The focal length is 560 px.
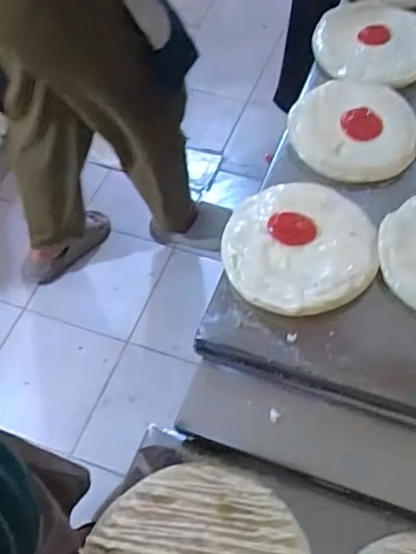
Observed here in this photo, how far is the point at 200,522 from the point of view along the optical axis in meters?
0.48

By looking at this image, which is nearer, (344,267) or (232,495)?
(232,495)

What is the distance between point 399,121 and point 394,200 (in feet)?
0.35

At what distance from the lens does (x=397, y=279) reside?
1.759 ft

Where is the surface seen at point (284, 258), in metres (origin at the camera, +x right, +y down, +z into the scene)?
(0.075, -0.017, 0.549)

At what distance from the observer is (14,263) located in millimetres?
1535

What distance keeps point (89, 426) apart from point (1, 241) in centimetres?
60.9

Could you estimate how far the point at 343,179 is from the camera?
0.62m

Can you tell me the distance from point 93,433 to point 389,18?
40.61 inches

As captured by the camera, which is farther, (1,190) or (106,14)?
(1,190)

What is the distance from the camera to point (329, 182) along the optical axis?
61.3 cm

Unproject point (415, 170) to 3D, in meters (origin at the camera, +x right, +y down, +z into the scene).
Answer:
(0.231, -0.117, 0.618)

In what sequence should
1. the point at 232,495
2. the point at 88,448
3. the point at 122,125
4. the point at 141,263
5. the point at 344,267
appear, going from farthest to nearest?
1. the point at 141,263
2. the point at 88,448
3. the point at 122,125
4. the point at 344,267
5. the point at 232,495

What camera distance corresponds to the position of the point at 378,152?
630 mm

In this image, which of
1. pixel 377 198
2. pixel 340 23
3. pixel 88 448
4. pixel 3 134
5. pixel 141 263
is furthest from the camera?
pixel 3 134

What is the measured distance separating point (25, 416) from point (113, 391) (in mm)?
214

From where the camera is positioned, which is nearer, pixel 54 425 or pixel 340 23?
pixel 340 23

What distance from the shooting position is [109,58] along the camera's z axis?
91.9 cm

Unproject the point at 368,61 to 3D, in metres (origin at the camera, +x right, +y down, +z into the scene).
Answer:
(0.200, -0.266, 0.701)

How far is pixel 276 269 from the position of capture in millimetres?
539

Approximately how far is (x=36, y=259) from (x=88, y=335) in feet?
0.82

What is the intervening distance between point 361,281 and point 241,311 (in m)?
0.12

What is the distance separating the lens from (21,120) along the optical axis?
125.9cm
